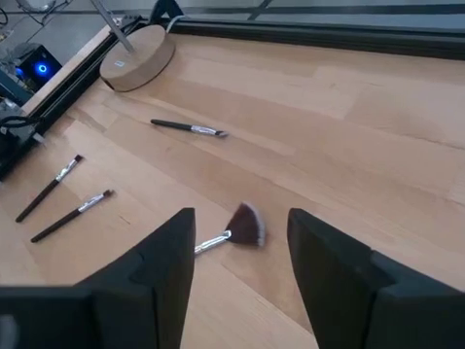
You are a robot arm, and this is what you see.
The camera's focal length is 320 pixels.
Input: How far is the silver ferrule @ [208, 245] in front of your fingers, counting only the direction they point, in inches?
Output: approximately 6.4 inches
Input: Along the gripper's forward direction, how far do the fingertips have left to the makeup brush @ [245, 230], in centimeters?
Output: approximately 15.7 centimeters
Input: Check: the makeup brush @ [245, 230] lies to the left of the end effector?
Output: nope
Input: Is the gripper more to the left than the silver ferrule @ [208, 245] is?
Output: nope
